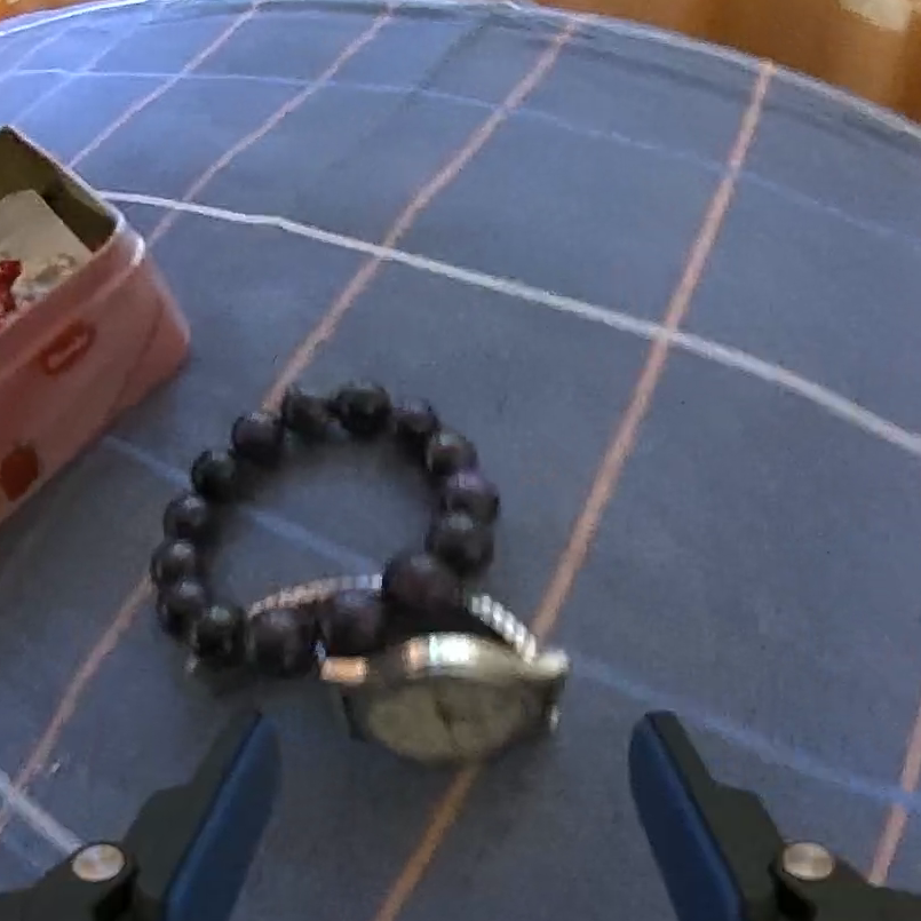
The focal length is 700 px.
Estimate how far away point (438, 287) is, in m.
0.193
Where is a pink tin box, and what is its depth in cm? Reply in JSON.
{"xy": [23, 402], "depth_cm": 15.7}
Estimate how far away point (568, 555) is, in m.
0.154
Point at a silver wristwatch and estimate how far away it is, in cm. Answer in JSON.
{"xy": [443, 696], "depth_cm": 12.2}
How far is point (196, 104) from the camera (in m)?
0.259
